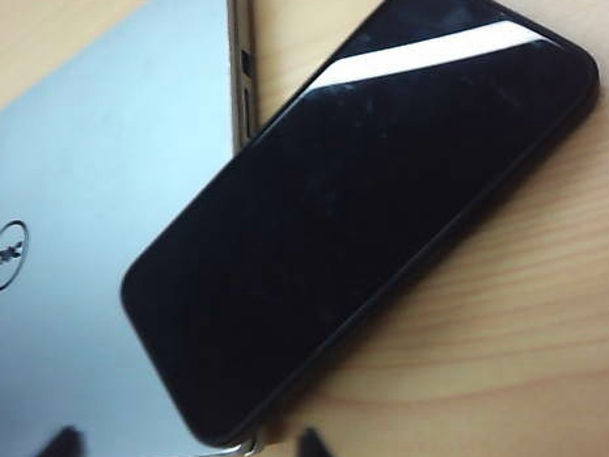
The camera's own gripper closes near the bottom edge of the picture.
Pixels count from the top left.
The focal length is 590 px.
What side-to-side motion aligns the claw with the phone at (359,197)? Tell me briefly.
4.2 centimetres right, more or less.
